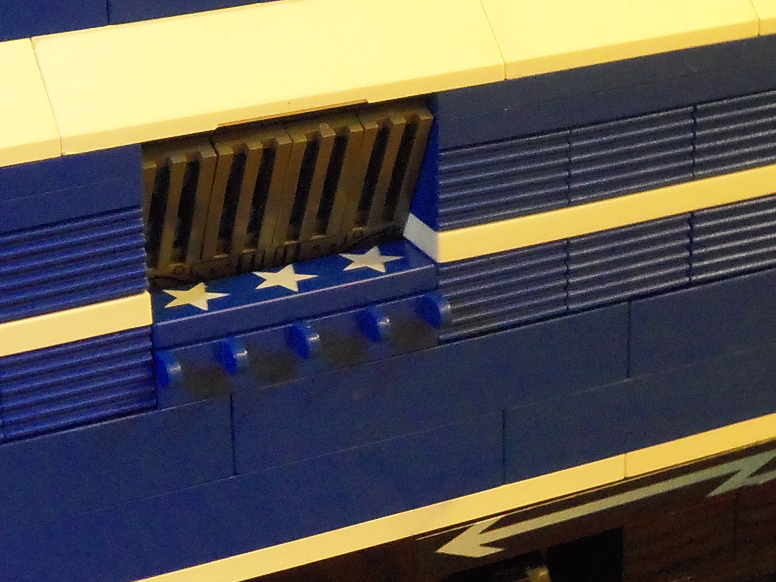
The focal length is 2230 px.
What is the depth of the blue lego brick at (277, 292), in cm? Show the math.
Edges: (154, 319), (432, 263)
Actual size ≈ 3.0 cm
Size in the image = √((432 − 154)² + (319 − 263)²) = 284 px
Depth = focal length × actual size / size in the image = 2230 × 3.0 / 284 = 23.6 cm
